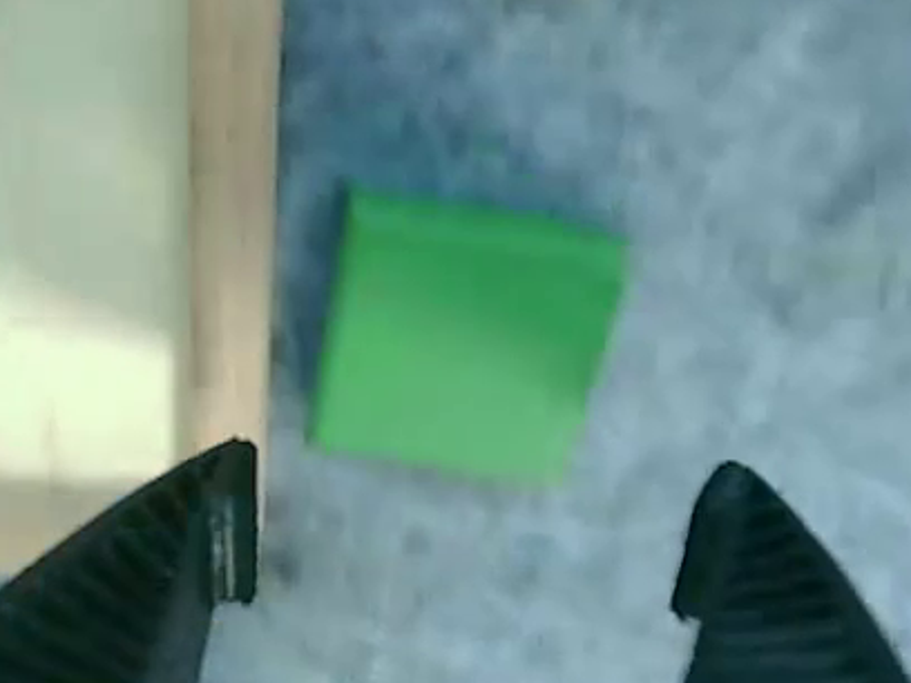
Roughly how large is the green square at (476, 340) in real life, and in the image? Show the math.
True size: about 3.5 cm
Endpoints: (331, 313), (599, 363)
Size in pixels = sqrt((599 - 331)^2 + (363 - 313)^2) = 273 px
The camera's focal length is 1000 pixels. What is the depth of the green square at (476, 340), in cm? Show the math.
Depth = focal length * true size / size in pixels = 1000 * 3.5 / 273 = 12.8 cm
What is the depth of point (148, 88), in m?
0.121
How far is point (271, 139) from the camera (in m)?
0.120
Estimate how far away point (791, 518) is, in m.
0.103
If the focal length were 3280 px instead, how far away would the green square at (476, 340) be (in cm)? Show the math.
Depth = focal length * true size / size in pixels = 3280 * 3.5 / 273 = 42.1 cm
